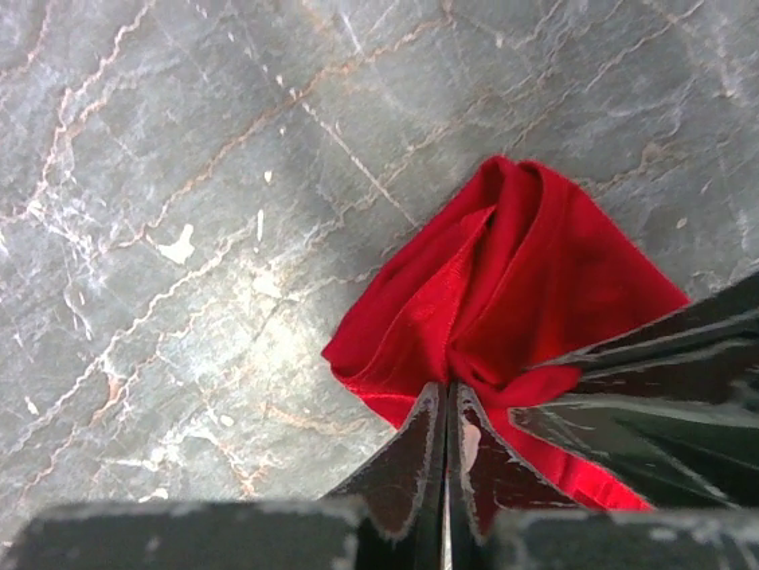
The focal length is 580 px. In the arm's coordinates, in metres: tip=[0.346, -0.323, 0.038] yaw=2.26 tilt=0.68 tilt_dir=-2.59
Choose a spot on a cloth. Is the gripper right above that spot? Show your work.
Cloth: at (519, 281)
Where the gripper would land: (438, 367)
Error right in the image ≈ 0.021 m
Error up in the image ≈ 0.028 m
Image right, in the arm's axes = (cos(yaw), sin(yaw)) = (cos(2.26), sin(2.26)) = (-0.636, 0.772)
Image up, in the arm's axes = (-sin(yaw), cos(yaw)) = (-0.772, -0.636)
Move = error right · image right + error up · image up = 0.021 · (-0.636, 0.772) + 0.028 · (-0.772, -0.636) = (-0.035, -0.002) m
New position = tip + move = (0.346, -0.323) + (-0.035, -0.002) = (0.311, -0.325) m
Length of the move = √((-0.035)² + (-0.002)²) = 0.035 m
Lined up (within 0.02 m)? 0.035 ≥ 0.02, so no
